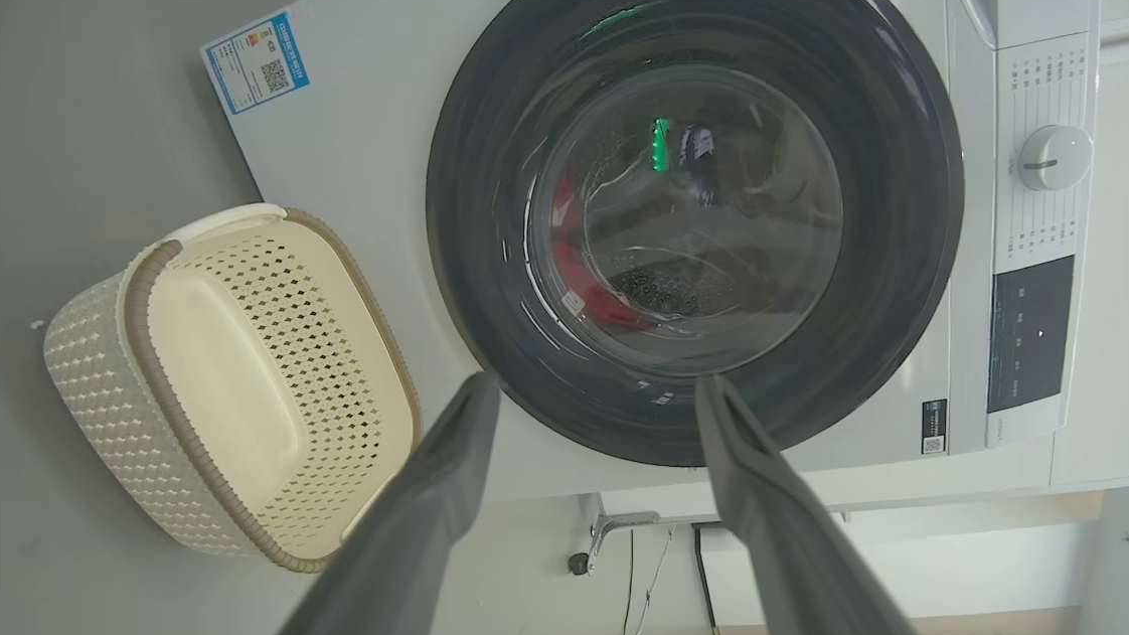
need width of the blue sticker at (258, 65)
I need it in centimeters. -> About 6.3 centimeters.
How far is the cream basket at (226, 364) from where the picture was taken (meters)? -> It's roughly 0.499 meters from the lens.
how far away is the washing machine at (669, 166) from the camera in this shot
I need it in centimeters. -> The camera is 49.4 centimeters from the washing machine at (669, 166).
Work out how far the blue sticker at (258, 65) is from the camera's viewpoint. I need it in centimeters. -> The depth is 44.7 centimeters.
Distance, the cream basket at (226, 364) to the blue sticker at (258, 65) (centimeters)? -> About 29.5 centimeters apart.
